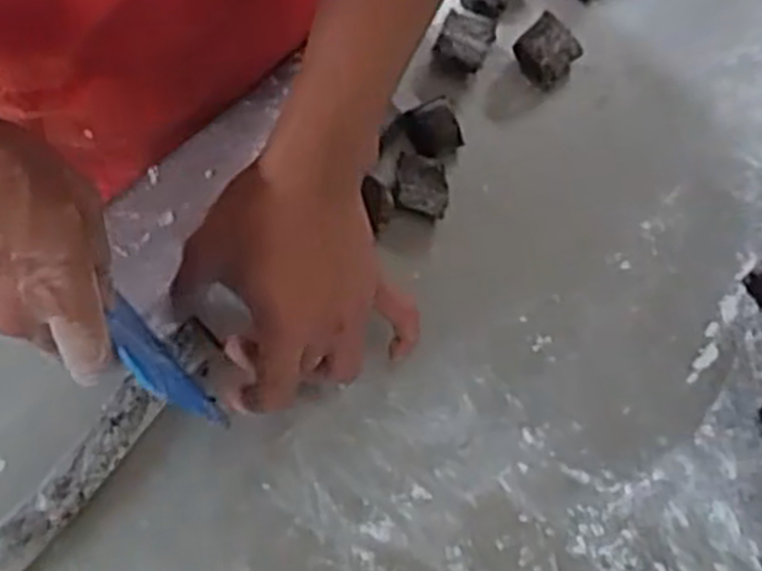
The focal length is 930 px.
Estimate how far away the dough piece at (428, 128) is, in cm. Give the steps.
Edges: (424, 102), (444, 158)
True size: about 3.6 cm
Size in pixels = sqrt((444 - 424)^2 + (158 - 102)^2) = 59 px
Depth = focal length * true size / size in pixels = 930 * 3.6 / 59 = 56.7 cm
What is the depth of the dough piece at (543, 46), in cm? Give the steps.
Edges: (569, 28), (523, 75)
True size: about 4.0 cm
Size in pixels = sqrt((569 - 523)^2 + (75 - 28)^2) = 66 px
Depth = focal length * true size / size in pixels = 930 * 4.0 / 66 = 56.4 cm
